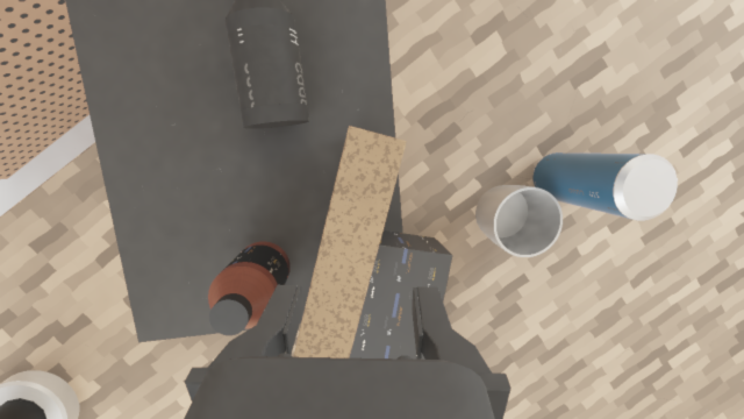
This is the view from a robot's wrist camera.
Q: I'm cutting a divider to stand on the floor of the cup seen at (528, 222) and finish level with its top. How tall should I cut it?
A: approx. 5.8 cm
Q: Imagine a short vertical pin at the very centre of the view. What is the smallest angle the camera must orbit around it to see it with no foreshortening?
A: approx. 80°
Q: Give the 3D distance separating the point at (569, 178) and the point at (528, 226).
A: approx. 8.4 cm
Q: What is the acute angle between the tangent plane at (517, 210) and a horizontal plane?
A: approx. 0°
